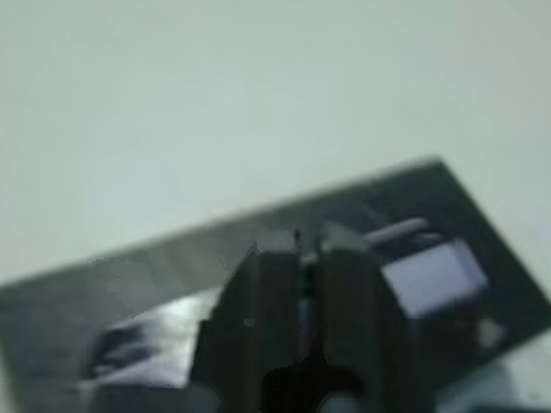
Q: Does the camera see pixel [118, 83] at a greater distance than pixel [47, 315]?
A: Yes
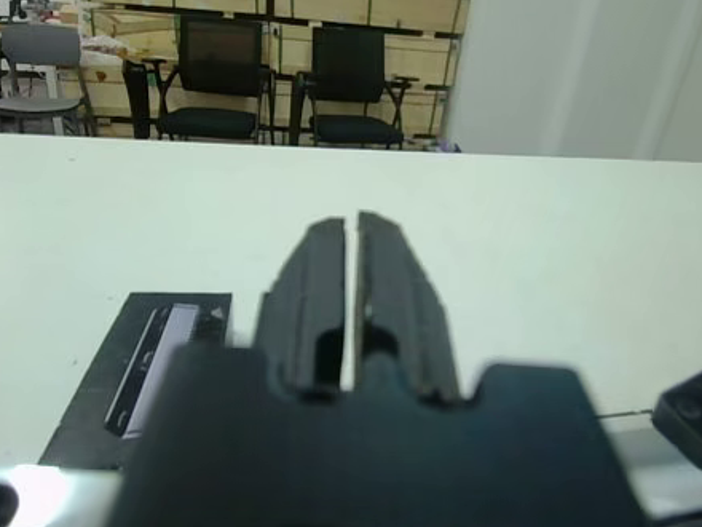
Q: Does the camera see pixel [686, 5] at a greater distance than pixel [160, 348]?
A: Yes
